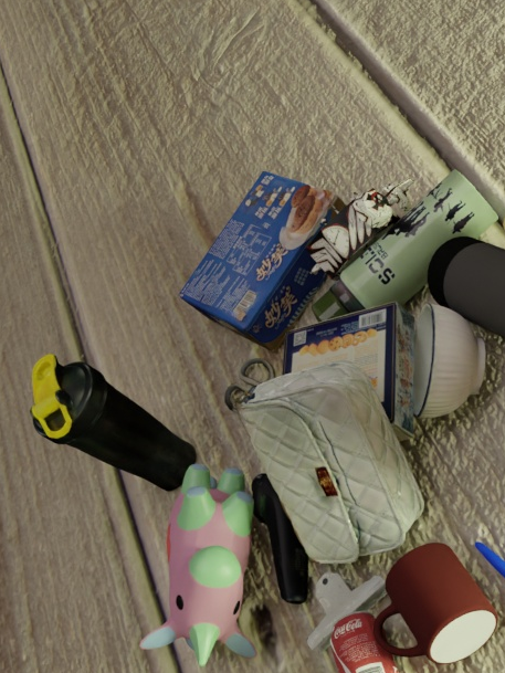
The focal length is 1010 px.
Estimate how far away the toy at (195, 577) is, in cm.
109.2
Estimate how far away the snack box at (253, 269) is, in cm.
129.6
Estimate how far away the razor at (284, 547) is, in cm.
108.6
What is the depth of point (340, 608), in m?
0.99
